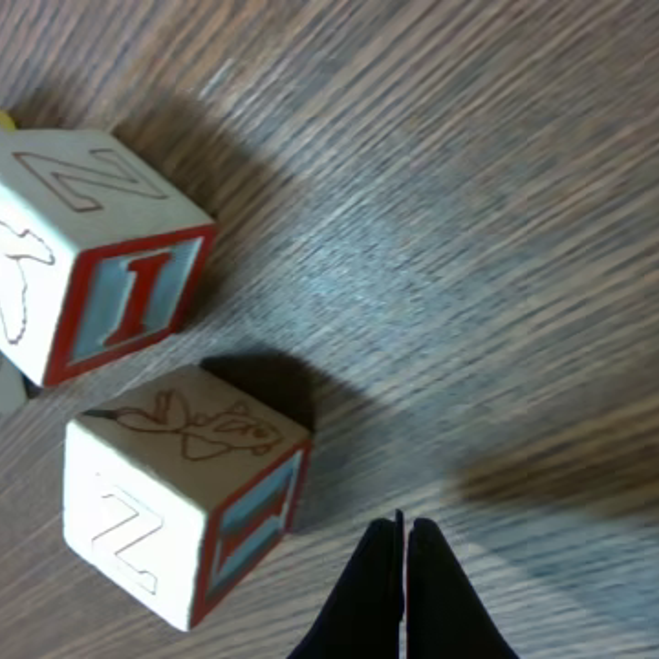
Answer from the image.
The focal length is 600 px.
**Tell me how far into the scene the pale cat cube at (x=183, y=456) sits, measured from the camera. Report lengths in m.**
I'd say 0.097 m.

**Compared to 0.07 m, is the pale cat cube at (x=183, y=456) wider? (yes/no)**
No

